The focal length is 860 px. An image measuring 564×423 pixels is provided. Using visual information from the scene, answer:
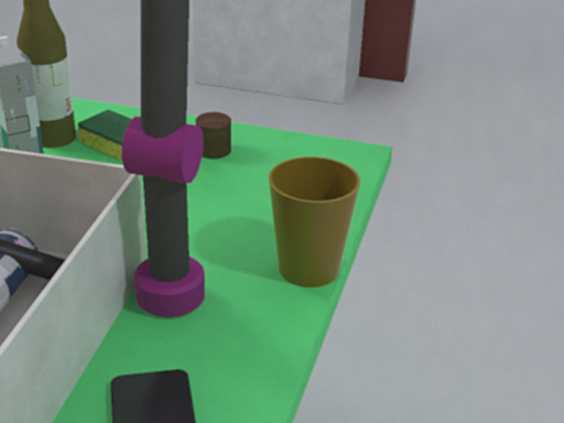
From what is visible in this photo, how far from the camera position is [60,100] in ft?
3.60

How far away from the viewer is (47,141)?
1118 mm

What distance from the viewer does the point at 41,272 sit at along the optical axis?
0.85 meters

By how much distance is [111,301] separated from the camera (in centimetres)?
81.7

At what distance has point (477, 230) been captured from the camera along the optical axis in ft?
7.09

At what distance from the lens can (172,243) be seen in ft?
2.65

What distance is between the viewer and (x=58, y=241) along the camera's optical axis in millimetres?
911

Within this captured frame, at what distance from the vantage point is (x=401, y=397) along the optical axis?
1.66m

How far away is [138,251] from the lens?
2.861 ft

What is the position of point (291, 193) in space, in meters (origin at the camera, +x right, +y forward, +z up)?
(0.010, 0.900, 0.019)
